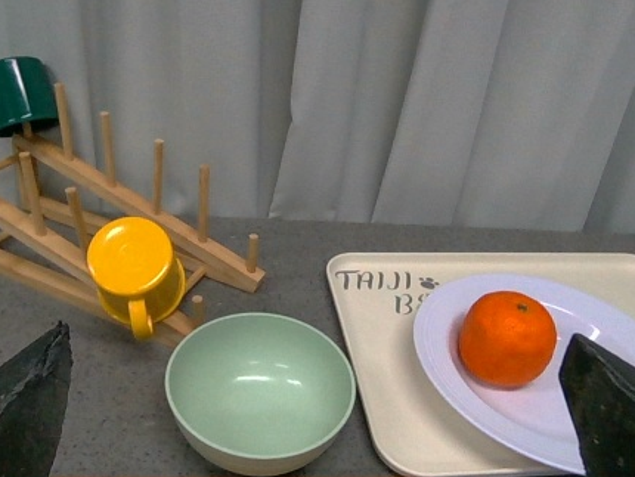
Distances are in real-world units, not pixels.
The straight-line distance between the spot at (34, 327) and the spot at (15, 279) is 3.1 inches.
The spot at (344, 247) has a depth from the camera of 27.0 inches.
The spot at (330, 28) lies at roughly 23.3 inches from the camera.
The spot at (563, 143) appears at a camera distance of 27.6 inches.
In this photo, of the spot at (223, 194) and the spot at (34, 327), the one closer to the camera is the spot at (34, 327).
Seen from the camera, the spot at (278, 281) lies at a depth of 24.3 inches.
